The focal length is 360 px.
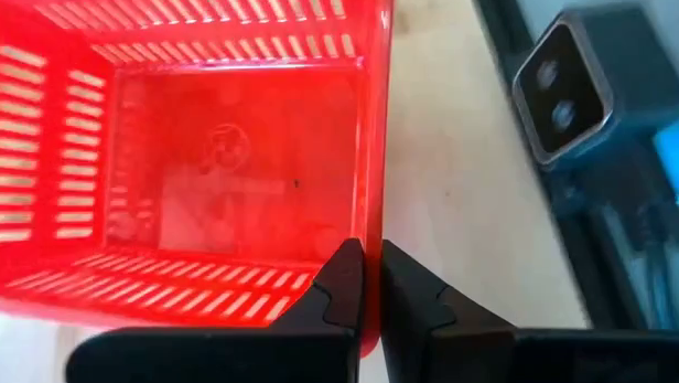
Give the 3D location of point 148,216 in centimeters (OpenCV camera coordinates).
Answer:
(-9.6, 1.3, 17.8)

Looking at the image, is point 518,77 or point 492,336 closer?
point 492,336

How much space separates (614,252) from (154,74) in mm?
235

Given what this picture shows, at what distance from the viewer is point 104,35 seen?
16.7cm

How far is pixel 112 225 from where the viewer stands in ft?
0.594

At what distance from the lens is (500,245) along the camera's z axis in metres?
0.152

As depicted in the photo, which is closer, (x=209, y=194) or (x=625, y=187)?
(x=625, y=187)

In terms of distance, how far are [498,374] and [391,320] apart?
0.043 meters

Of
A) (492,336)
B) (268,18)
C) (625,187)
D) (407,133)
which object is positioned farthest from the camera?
(407,133)

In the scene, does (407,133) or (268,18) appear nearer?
(268,18)

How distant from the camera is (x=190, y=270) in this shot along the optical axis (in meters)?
0.156

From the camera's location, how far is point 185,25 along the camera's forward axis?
15.8 centimetres

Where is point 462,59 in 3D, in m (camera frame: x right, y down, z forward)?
(0.062, -0.067, 0.180)

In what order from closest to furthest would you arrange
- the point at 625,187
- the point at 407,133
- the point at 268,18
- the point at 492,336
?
the point at 492,336
the point at 625,187
the point at 268,18
the point at 407,133

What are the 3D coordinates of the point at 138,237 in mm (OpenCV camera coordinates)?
(-100, 23, 177)

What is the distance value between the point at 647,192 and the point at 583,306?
53 mm

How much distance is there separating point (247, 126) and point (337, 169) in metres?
0.051

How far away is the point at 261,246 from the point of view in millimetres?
166

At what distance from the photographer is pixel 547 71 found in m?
0.135

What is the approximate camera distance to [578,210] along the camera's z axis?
152 mm

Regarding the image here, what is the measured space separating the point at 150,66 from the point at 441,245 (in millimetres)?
174

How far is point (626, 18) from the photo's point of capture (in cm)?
11.6

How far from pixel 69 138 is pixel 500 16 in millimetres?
225
